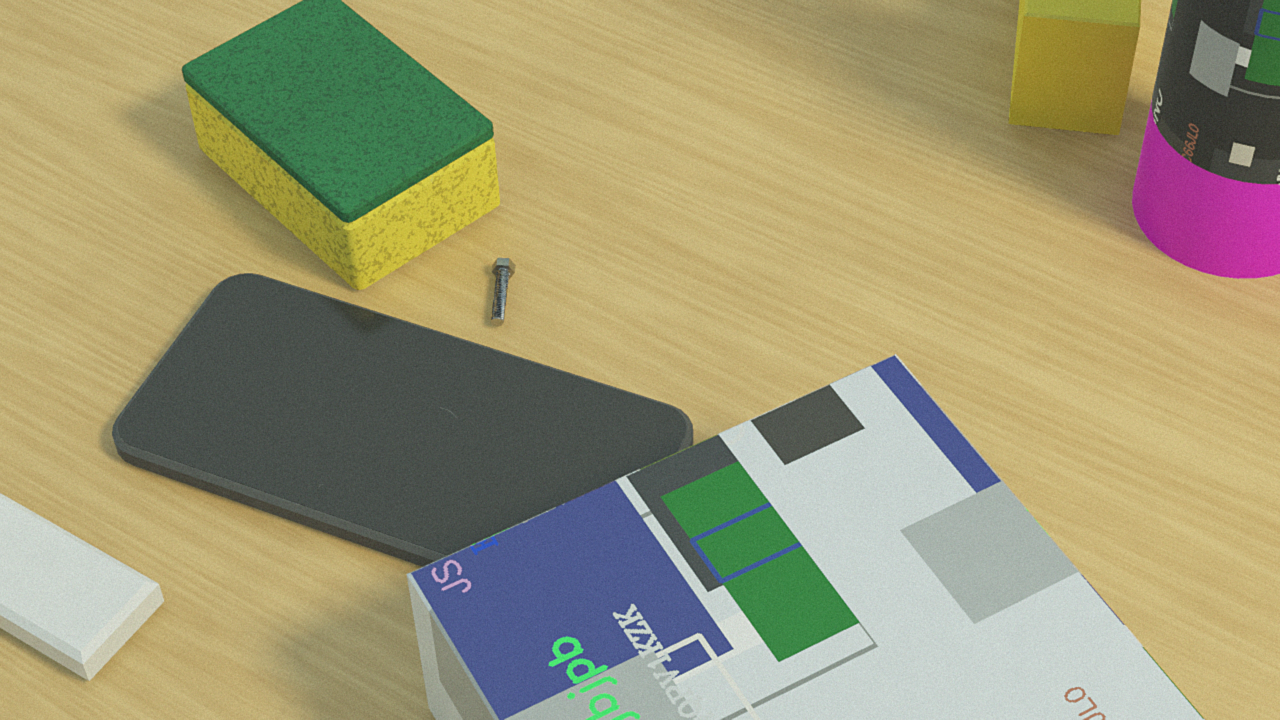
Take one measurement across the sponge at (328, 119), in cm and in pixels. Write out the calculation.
Real span: about 9.4 cm
Edges: (236, 36), (453, 233)
Apparent span = sqrt((453 - 236)^2 + (233 - 36)^2) = 293 px
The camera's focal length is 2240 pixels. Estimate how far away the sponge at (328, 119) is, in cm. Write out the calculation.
Depth = focal length * real span / apparent span = 2240 * 9.4 / 293 = 71.9 cm
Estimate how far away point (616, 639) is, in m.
0.52
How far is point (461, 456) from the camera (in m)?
0.63
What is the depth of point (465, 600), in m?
0.53
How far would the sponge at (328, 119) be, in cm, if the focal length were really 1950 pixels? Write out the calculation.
Depth = focal length * real span / apparent span = 1950 * 9.4 / 293 = 62.6 cm
